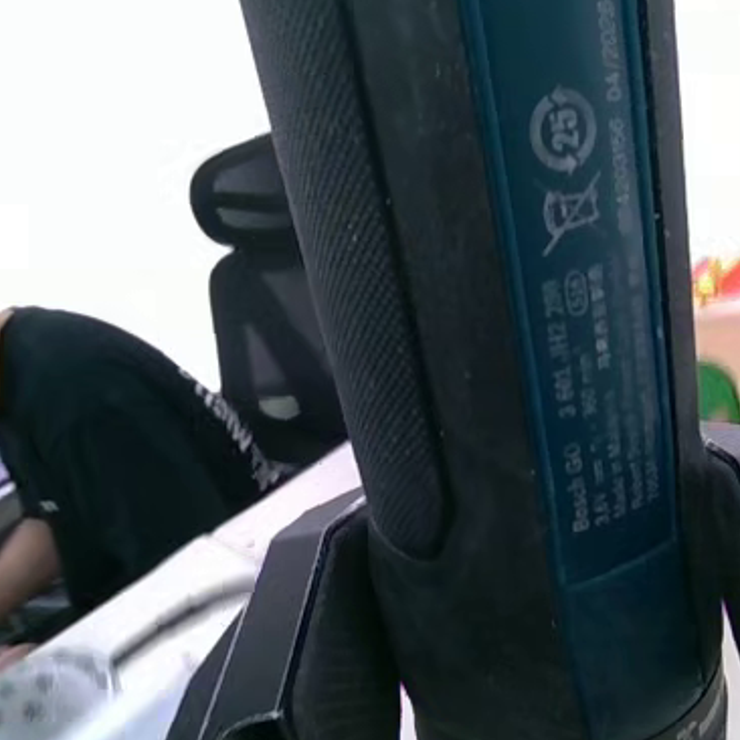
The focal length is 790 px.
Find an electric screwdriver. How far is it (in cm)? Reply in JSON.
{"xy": [474, 98], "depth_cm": 5.8}
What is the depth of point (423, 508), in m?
0.07
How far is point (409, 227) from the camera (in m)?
0.06
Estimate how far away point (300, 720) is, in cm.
6.2
